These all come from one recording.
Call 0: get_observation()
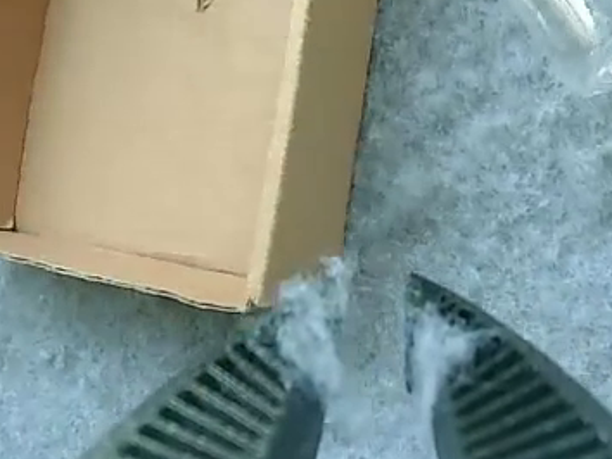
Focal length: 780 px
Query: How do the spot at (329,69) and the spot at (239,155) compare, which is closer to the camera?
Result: the spot at (329,69)
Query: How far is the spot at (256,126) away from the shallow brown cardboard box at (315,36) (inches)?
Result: 1.9 inches
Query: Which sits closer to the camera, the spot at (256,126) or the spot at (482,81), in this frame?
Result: the spot at (482,81)
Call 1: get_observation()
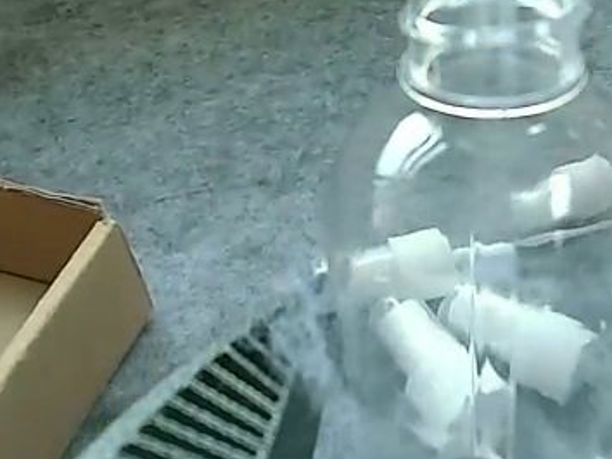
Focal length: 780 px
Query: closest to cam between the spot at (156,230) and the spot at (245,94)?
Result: the spot at (156,230)
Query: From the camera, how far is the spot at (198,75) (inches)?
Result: 12.6 inches
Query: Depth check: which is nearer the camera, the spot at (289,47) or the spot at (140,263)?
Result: the spot at (140,263)
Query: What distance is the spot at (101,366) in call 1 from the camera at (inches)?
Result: 8.6 inches
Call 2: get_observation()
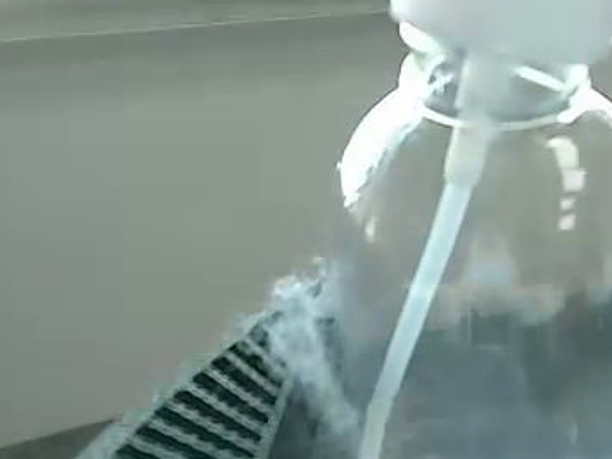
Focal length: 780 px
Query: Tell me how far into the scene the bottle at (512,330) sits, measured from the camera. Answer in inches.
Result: 4.1 inches
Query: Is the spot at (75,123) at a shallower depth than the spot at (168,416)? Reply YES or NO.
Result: NO
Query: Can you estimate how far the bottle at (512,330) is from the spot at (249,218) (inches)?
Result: 15.5 inches
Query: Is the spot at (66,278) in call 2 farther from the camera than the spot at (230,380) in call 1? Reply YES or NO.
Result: YES
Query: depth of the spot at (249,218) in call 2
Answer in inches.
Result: 19.4 inches
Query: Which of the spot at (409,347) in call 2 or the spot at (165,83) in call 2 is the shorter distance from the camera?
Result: the spot at (409,347) in call 2
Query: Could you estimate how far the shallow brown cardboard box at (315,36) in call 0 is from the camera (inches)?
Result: 7.9 inches
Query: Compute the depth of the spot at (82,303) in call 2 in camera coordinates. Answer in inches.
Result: 18.7 inches
